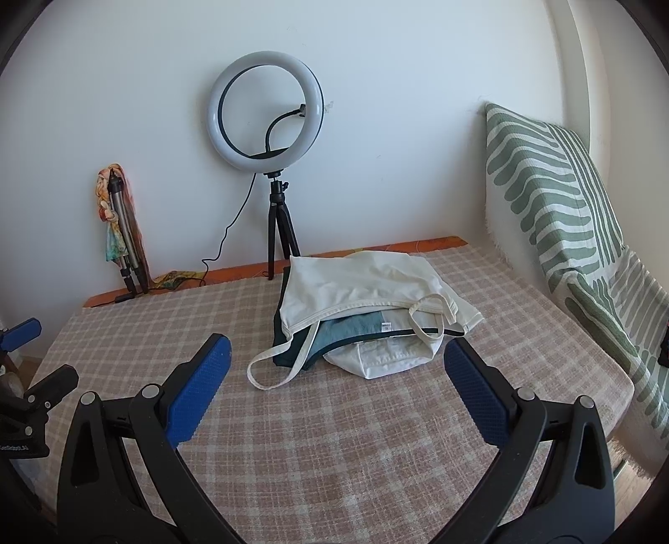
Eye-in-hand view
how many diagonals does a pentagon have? a pentagon has five diagonals.
Check whether the checked beige worktop near (335, 440) lies at a greater depth than the spot at (545, 337). Reply YES or NO. NO.
Taking depth into account, what's the distance between the checked beige worktop near (335, 440) and the spot at (287, 124), in cm? Reply in plain English. Around 56.3 cm, point to point.
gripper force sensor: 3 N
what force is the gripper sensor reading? 3 N
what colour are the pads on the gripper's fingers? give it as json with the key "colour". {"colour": "blue"}
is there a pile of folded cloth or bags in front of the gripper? yes, there's a pile of cloth items lying in front of the gripper.
Where along the depth axis is the spot at (164, 183), counting from the camera, in cm? Reply in plain English. Roughly 48.8 cm from the viewpoint.
When you look at this photo, can you tell me which of the two, the spot at (536, 385) or the spot at (153, 232), is positioned farther away from the camera that took it? Reply in plain English. The spot at (153, 232) is further.
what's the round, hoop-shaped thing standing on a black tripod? a ring light
